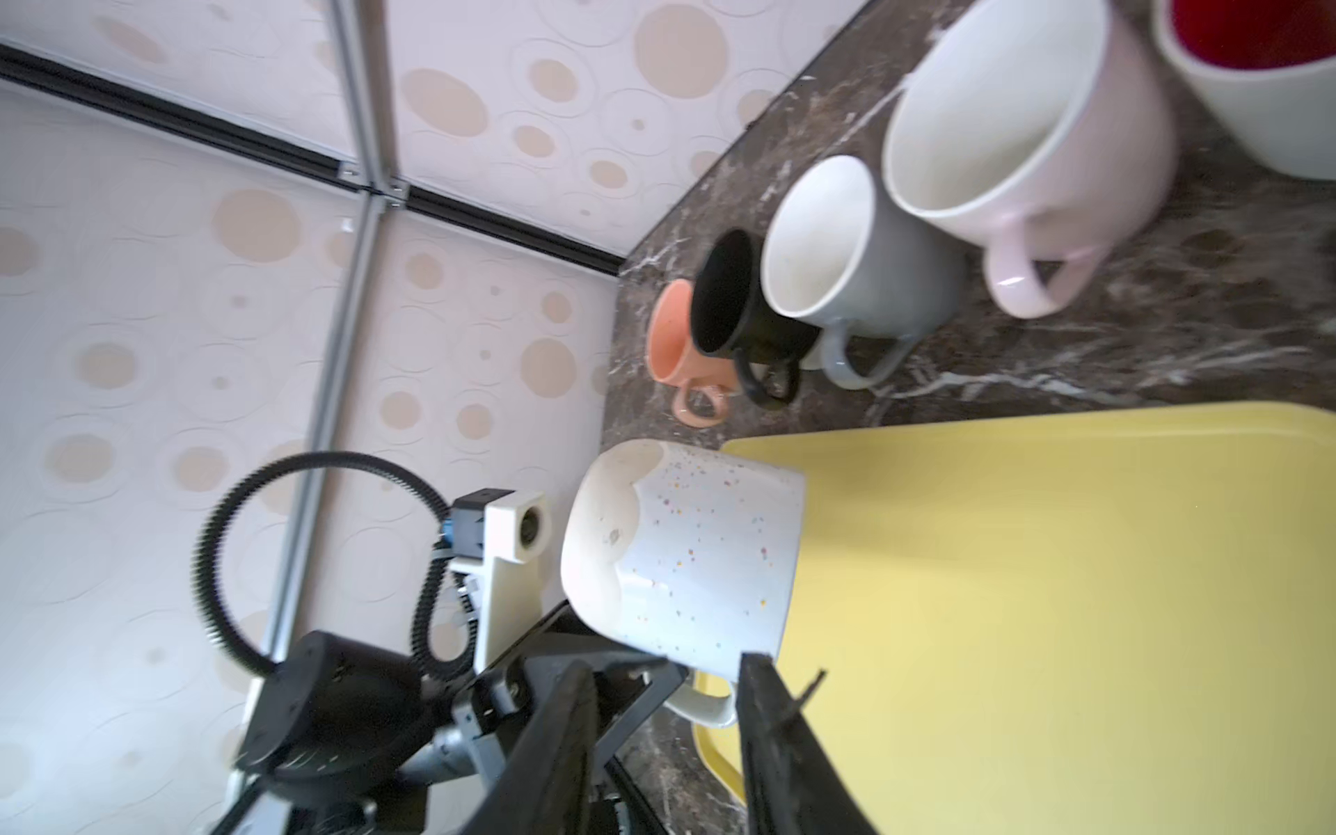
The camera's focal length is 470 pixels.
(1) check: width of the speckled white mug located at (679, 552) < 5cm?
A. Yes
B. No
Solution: B. No
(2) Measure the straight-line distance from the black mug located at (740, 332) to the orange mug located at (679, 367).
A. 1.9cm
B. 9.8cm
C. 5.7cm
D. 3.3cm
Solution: B. 9.8cm
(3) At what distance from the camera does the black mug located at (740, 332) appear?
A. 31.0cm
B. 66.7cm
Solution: A. 31.0cm
